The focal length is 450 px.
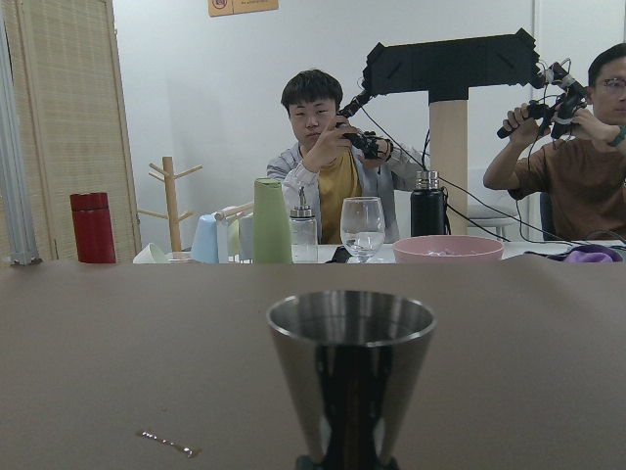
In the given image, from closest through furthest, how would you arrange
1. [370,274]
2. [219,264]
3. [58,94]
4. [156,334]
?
1. [156,334]
2. [370,274]
3. [219,264]
4. [58,94]

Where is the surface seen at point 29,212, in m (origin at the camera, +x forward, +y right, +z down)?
(0.823, -0.515, -0.045)

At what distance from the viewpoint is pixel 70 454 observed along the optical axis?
0.268 metres

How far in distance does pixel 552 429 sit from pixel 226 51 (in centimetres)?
267.8

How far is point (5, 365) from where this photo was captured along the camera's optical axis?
399mm

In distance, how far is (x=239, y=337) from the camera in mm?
438

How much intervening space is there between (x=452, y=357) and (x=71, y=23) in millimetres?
1849

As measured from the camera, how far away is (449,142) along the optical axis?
1.214 metres

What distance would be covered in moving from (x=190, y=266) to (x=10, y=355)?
0.338 metres

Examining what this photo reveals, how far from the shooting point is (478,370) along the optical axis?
34.5 cm

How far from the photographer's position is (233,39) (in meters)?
2.571

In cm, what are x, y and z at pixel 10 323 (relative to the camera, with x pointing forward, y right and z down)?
(51.1, -34.2, 9.7)

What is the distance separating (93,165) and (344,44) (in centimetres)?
147.0

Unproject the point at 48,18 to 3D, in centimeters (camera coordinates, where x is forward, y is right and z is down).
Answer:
(156.9, -92.0, -76.2)

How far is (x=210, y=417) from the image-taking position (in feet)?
0.987

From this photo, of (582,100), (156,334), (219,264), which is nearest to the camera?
(156,334)

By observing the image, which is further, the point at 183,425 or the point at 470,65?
the point at 470,65

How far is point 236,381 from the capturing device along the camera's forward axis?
1.143 ft

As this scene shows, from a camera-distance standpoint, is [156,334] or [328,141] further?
[328,141]

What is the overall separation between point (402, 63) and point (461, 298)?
34.64 inches

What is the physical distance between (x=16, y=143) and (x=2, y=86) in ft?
0.307

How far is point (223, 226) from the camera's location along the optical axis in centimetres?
87.5

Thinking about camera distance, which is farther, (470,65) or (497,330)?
(470,65)
